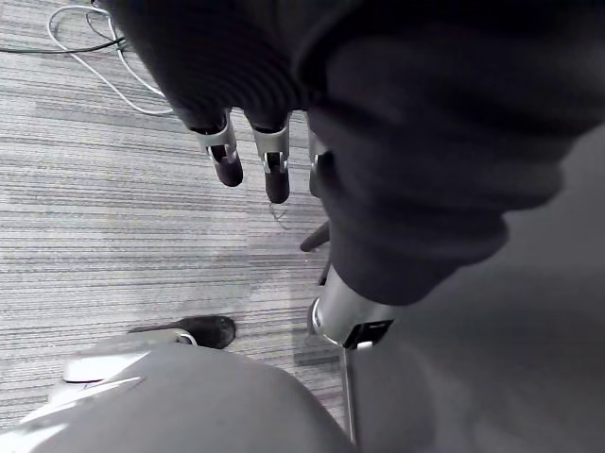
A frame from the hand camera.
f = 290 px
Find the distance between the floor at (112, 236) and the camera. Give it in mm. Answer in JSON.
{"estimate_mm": 523}
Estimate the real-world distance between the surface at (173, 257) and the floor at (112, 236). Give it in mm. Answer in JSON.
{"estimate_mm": 109}
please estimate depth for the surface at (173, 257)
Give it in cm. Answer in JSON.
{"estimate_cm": 54.7}
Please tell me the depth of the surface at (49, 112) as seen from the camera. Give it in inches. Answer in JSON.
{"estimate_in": 20.6}
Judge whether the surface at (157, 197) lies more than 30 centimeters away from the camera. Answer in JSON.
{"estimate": true}
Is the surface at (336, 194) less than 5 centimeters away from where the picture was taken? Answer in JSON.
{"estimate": false}
